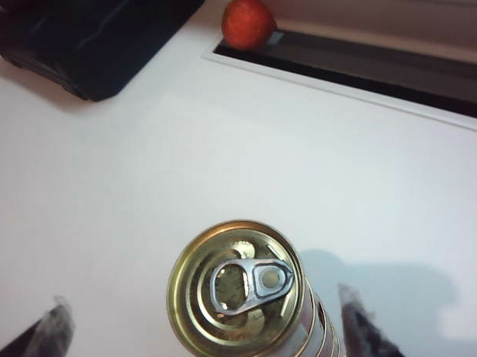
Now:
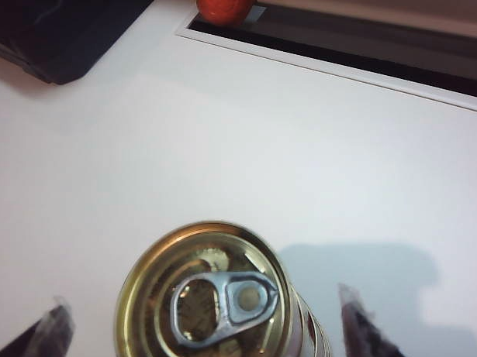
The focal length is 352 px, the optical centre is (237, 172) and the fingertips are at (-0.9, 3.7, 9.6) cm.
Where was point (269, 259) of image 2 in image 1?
[287, 250]
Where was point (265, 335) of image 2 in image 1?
[283, 306]
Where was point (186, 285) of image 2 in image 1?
[221, 268]
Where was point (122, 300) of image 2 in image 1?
[173, 277]
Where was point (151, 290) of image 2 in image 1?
[194, 271]
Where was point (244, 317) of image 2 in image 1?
[267, 293]
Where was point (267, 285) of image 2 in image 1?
[285, 269]
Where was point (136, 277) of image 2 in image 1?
[183, 260]
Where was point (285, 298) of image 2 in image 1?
[299, 279]
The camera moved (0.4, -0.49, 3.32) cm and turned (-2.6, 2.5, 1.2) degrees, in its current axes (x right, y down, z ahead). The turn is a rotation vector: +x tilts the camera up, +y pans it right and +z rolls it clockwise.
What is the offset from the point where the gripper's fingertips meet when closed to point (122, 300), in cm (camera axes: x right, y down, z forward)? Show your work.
Match in image 1: (173, 277)
Lens distortion: small
Corrected for the turn = (173, 277) rotated by (2.6, -2.5, -1.2) degrees = (160, 262)
Disparity in x = 160 - 122 = 38 px
Pixels from centre = 160 - 237 = -77 px
Depth = (focal length · move right - pixels from centre · move ahead) / disparity = (352 · 0.4 - (-77) · 3.32) / 38 = (140.8 - (-255.64)) / 38 = 396.44 / 38 = 10.4 cm
Right of the camera = (x - centre x) · depth / focal length = (122 - 237) · 10.4 / 352 = -3.4 cm
Down from the camera = (y - centre y) · depth / focal length = (300 - 172) · 10.4 / 352 = 3.8 cm
Offset = (right, down, depth) - fingertips = (-3.4, 3.8, 10.4) - (-0.9, 3.7, 9.6) = (-2.5, 0.1, 0.8) cm
Between the fingers? maybe
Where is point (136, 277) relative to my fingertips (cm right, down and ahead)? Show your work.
Match in image 1: (183, 260)
Lens distortion: small
Corrected for the turn = (183, 260) rotated by (2.6, -2.5, -1.2) degrees = (169, 245)
Disparity in x = 169 - 136 = 33 px
Pixels from centre = 169 - 237 = -68 px
Depth = (focal length · move right - pixels from centre · move ahead) / disparity = (352 · 0.4 - (-68) · 3.32) / 33 = (140.8 - (-225.76)) / 33 = 366.56 / 33 = 11.1 cm
Right of the camera = (x - centre x) · depth / focal length = (136 - 237) · 11.1 / 352 = -3.2 cm
Down from the camera = (y - centre y) · depth / focal length = (277 - 172) · 11.1 / 352 = 3.3 cm
Offset = (right, down, depth) - fingertips = (-3.2, 3.3, 11.1) - (-0.9, 3.7, 9.6) = (-2.3, -0.4, 1.5) cm
Between the fingers? maybe
